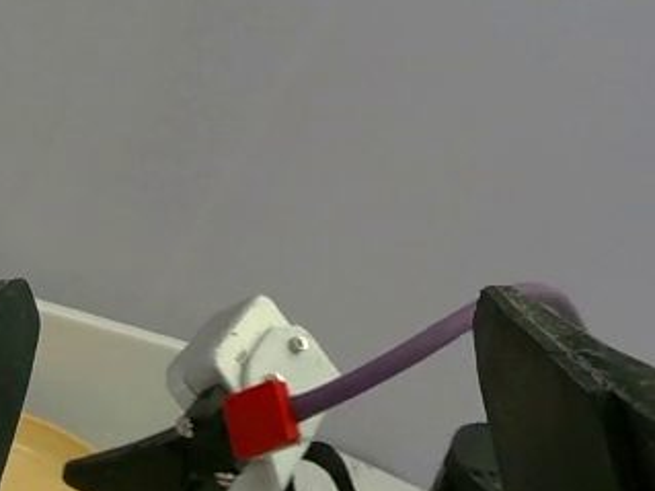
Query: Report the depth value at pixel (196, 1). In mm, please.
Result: 702 millimeters
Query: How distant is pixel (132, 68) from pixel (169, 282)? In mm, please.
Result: 224 millimeters
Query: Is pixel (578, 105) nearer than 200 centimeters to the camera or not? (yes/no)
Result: Yes
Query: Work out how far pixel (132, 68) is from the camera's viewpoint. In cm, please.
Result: 72.3 centimeters
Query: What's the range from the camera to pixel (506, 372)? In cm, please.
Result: 13.2 centimeters
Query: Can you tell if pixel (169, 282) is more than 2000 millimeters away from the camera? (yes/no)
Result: No
